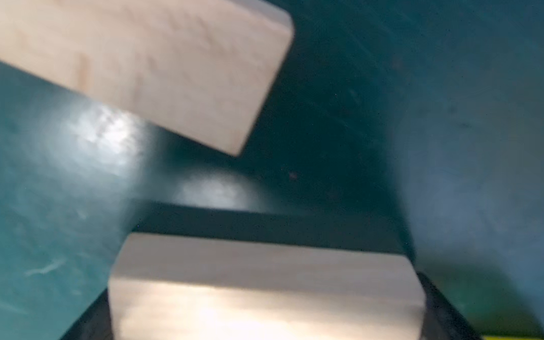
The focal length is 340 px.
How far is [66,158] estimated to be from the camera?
0.08 m

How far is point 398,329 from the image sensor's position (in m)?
0.09

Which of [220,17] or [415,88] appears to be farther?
[415,88]

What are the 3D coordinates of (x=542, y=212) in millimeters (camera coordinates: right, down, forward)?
(66, 9, 91)

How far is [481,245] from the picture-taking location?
97 mm

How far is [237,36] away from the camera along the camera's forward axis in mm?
50

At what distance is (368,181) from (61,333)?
0.11 metres

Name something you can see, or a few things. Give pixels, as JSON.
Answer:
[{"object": "gripped plank", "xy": [264, 305]}]

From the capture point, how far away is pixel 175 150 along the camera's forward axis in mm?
80

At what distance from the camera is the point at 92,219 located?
0.300ft

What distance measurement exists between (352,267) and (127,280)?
52mm

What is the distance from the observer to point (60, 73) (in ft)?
0.17

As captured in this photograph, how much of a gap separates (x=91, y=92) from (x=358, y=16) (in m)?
0.05

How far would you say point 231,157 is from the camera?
0.08m

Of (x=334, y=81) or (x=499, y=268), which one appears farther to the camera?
(x=499, y=268)

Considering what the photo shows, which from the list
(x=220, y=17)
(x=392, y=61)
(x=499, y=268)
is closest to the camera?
(x=220, y=17)

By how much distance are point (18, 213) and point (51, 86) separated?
0.04 meters

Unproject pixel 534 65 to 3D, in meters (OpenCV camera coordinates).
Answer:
(0.053, -0.020, 0.070)
